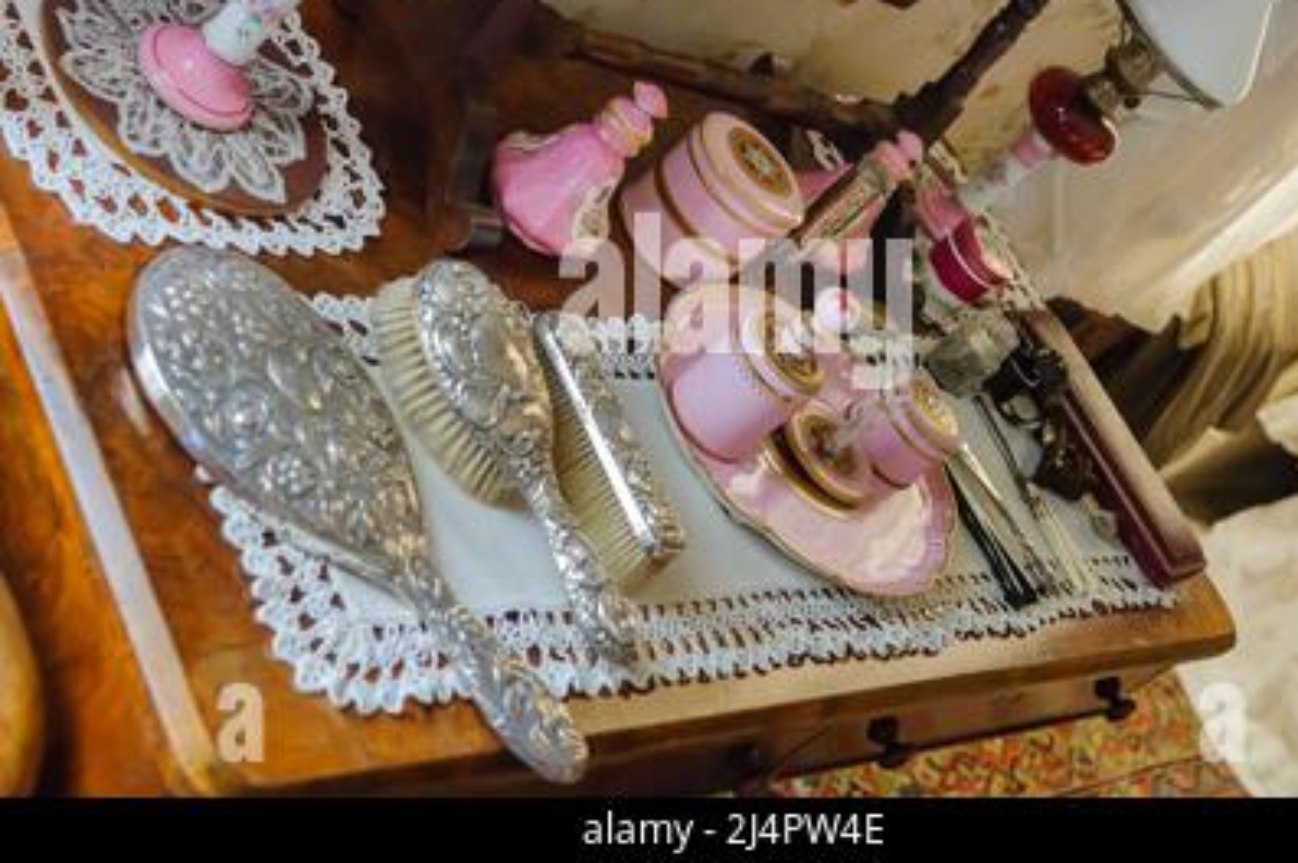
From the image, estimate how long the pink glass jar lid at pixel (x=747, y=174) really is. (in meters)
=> 0.09
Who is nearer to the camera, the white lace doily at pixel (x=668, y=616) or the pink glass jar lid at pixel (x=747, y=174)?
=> white lace doily
